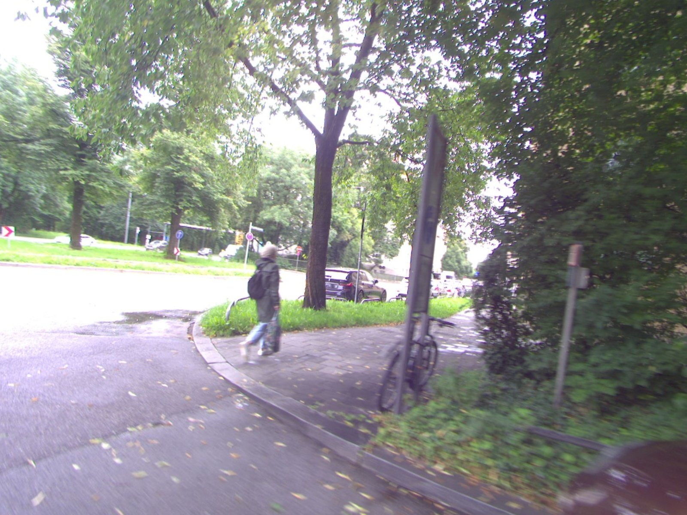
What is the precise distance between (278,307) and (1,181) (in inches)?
2008

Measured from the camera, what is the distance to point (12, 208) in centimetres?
5066

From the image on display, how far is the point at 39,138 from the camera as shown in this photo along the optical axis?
99.7 feet

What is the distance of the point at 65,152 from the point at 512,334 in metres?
33.6

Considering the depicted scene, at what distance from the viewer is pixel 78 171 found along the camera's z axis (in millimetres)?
28277

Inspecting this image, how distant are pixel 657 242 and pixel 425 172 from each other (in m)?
2.31

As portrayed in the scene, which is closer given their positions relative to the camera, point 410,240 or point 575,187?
point 575,187

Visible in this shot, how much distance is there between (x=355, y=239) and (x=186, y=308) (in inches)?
1782

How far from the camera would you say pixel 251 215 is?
2423 inches

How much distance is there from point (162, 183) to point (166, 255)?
19.3 ft

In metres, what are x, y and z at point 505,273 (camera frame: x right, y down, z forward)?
(1.96, 0.19, 5.13)

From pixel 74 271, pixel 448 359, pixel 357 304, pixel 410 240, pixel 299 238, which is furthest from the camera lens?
pixel 299 238

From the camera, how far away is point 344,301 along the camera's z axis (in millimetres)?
13992

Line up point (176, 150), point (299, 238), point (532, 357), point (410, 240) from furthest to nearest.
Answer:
point (299, 238) → point (176, 150) → point (410, 240) → point (532, 357)

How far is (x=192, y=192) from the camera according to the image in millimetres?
31423

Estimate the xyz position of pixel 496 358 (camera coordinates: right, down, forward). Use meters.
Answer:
(1.98, 1.26, 5.46)

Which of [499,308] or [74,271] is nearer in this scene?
[499,308]

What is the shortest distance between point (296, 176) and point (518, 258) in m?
41.8

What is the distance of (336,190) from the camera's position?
13.0 meters

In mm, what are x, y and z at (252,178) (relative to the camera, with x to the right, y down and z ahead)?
(-2972, -2487, 13949)

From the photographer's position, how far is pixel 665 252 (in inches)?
164

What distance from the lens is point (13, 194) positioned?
160 feet

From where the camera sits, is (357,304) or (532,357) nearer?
(532,357)
